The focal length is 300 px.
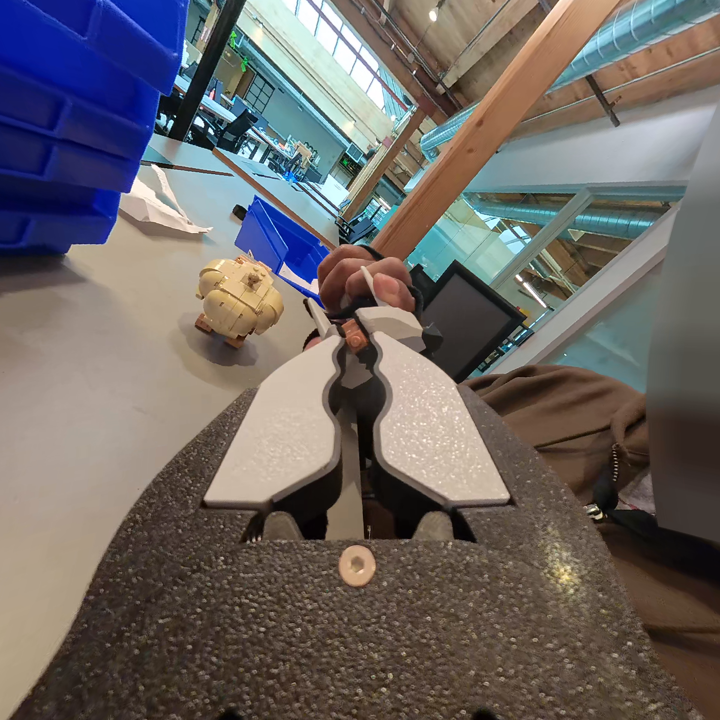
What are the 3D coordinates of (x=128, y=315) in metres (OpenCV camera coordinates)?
(-0.196, -0.038, 0.256)

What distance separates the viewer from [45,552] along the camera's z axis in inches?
5.07

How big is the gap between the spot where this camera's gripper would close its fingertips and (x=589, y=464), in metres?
0.243

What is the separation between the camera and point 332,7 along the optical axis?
4294 mm

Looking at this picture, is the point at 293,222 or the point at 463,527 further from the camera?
the point at 293,222

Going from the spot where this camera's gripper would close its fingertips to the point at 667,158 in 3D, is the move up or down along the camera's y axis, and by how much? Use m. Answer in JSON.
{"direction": "up", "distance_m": 1.361}

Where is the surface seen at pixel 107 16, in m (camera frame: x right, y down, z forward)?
(-0.131, -0.178, 0.156)

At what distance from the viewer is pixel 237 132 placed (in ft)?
12.127

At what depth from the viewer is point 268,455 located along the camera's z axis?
0.073 m

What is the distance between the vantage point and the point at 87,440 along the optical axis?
16.9 cm

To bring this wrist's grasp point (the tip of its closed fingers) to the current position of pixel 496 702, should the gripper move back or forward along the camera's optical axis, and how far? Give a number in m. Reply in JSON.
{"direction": "back", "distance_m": 0.107}

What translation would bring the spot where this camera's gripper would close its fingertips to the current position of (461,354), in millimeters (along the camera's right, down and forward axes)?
(294, -7, 726)

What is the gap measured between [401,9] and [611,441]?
258.70 inches

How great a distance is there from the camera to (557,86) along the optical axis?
7.479 feet

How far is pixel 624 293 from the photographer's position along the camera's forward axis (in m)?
1.858

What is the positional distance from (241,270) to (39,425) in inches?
7.21

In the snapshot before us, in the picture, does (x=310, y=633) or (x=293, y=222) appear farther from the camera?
(x=293, y=222)

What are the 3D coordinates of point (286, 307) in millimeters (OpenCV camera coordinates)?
(-119, -85, 486)

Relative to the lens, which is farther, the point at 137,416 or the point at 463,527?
the point at 137,416

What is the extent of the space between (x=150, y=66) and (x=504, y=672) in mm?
313

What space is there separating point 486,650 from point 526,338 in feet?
8.168

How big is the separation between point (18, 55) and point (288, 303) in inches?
14.47

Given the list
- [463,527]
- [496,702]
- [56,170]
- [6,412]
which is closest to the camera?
[496,702]

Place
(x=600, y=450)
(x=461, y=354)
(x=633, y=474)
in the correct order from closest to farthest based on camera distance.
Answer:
(x=633, y=474), (x=600, y=450), (x=461, y=354)

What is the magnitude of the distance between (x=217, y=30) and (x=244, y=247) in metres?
0.978

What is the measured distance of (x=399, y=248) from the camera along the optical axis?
5.379 feet

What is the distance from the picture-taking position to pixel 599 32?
1.811m
